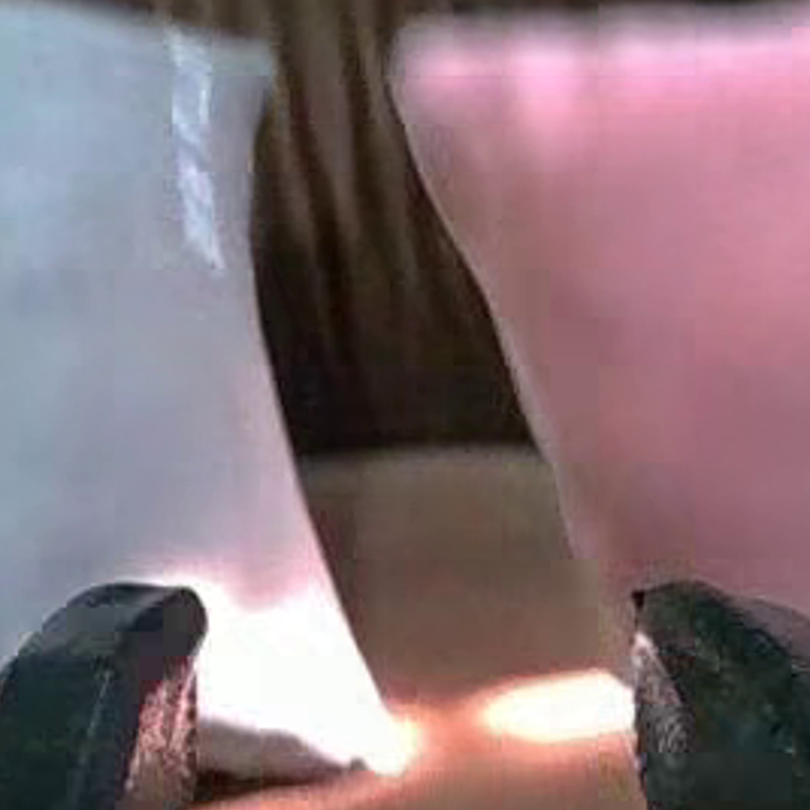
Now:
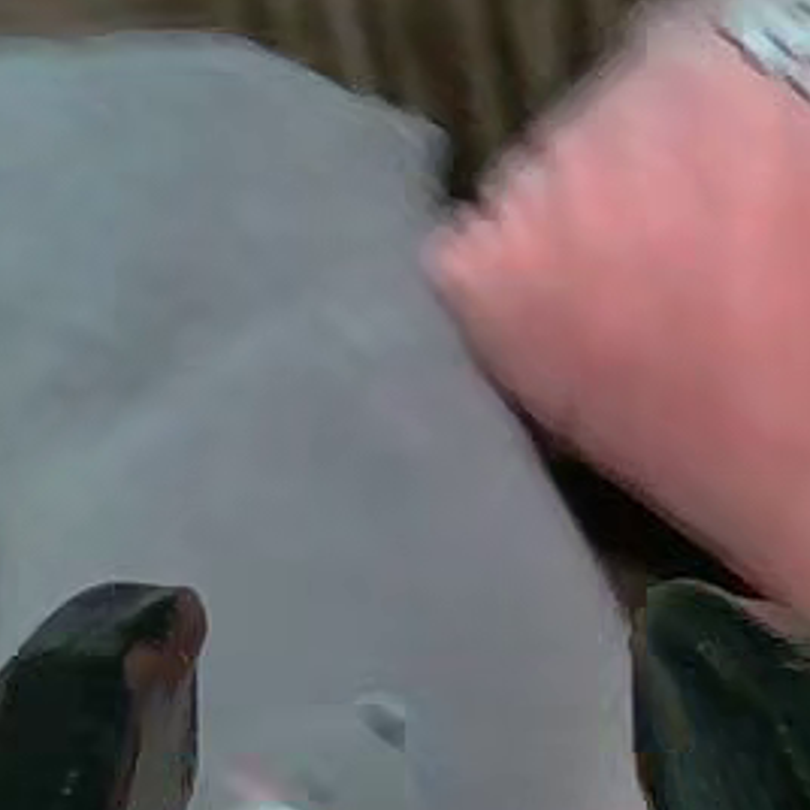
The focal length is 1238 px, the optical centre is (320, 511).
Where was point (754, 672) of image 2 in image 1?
on the gripper
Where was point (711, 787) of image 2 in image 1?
on the gripper
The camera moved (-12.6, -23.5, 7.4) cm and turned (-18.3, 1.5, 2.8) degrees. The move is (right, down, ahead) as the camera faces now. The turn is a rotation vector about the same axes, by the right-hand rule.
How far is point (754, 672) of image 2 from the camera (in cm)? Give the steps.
Same point in image 1: it moves with the camera, so can't triangulate
Estimated depth ≈ 7.9 cm
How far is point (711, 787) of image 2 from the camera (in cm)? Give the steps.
Same point in image 1: it moves with the camera, so can't triangulate
Estimated depth ≈ 8.4 cm
